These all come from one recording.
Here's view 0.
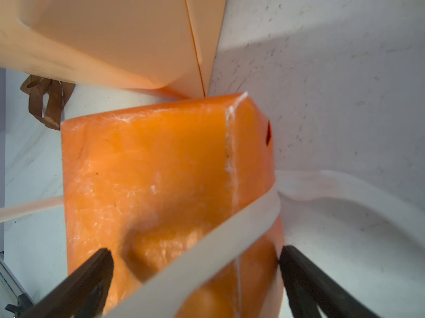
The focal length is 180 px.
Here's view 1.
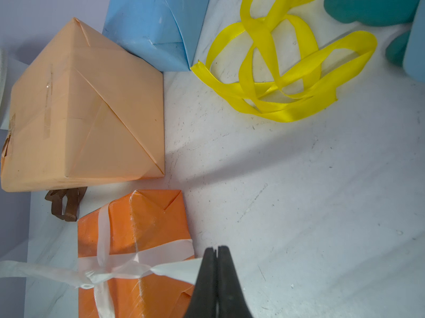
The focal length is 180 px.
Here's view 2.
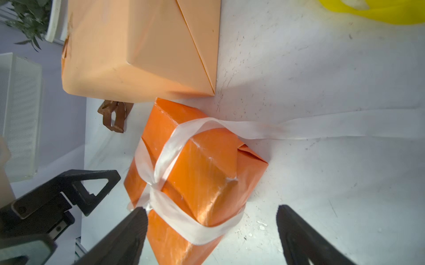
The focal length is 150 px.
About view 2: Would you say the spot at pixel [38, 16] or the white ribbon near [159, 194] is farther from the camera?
the spot at pixel [38, 16]
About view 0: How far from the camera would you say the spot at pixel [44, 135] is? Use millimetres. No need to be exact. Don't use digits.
three hundred sixteen millimetres
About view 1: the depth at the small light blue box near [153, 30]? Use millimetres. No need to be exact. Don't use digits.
two hundred seven millimetres
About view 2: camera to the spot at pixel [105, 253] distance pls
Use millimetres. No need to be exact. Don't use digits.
sixty-one millimetres
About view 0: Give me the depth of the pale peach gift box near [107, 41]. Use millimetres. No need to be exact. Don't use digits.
sixty-nine millimetres
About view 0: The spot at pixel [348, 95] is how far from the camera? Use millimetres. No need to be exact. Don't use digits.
one hundred twenty-two millimetres
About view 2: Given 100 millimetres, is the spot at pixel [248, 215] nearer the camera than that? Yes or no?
no
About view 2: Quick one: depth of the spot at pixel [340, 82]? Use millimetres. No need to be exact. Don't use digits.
one hundred thirty-nine millimetres
